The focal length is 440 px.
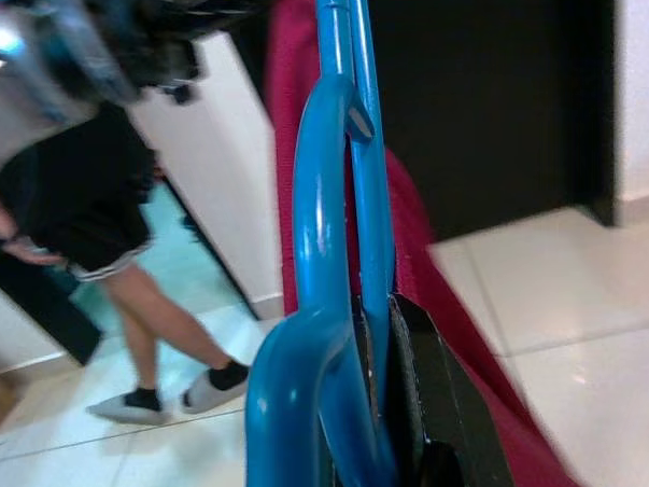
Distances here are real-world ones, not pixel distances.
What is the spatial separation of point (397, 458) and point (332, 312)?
27 millimetres

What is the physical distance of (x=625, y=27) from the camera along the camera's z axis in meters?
0.95

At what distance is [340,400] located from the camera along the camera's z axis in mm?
64

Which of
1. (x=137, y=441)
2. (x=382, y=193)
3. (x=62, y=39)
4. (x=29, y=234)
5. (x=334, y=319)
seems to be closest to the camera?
(x=334, y=319)

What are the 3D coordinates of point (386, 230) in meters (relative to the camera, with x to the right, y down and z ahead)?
(0.014, -0.003, 0.100)

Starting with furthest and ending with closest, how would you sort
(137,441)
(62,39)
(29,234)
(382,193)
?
(137,441)
(29,234)
(62,39)
(382,193)

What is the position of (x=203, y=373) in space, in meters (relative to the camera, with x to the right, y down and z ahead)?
(-0.343, 0.368, 1.247)

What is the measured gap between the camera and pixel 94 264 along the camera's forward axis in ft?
3.15

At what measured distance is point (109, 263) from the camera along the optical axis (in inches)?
38.32

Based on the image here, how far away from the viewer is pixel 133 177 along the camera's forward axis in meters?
0.98

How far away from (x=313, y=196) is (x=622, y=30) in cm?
119.0

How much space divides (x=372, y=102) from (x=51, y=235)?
976 millimetres

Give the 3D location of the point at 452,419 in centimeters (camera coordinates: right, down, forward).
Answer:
(2.0, 2.8, 6.9)

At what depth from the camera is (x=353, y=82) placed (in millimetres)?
92

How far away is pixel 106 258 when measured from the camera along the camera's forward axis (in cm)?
96.7

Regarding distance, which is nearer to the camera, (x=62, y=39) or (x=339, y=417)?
(x=339, y=417)

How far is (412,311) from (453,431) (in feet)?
0.09

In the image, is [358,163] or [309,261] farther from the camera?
[358,163]

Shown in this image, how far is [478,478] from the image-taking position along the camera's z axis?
0.203 ft

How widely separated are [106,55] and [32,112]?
55 millimetres

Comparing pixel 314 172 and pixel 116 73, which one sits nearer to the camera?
pixel 314 172

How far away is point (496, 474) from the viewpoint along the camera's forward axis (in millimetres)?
63
